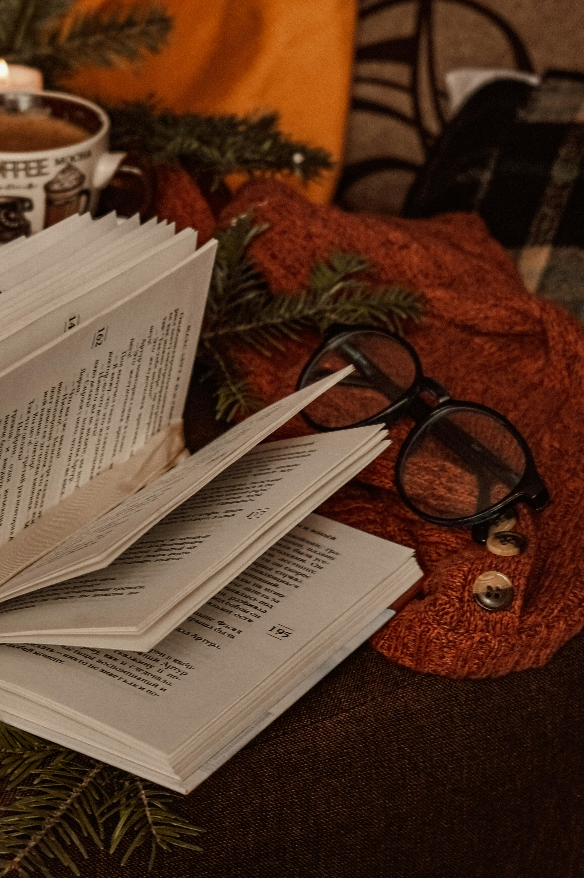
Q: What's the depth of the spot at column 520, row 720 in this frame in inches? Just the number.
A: 17.5
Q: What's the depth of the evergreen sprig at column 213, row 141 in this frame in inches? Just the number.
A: 25.0
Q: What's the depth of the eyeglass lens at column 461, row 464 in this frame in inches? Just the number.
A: 19.6
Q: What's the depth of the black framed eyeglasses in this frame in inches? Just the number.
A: 19.8
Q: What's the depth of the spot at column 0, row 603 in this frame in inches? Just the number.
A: 16.7
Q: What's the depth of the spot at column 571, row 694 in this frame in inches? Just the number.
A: 18.0
